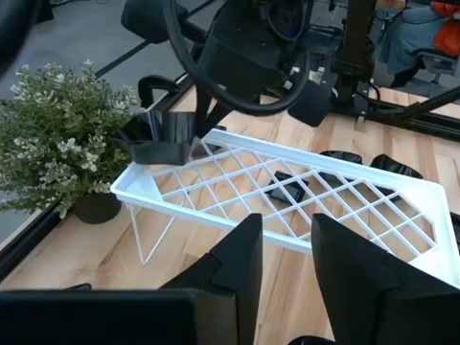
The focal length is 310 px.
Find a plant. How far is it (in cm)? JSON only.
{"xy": [51, 157], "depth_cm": 33.3}
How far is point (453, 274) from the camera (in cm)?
28.3
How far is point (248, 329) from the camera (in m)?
0.075
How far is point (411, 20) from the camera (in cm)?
189.4
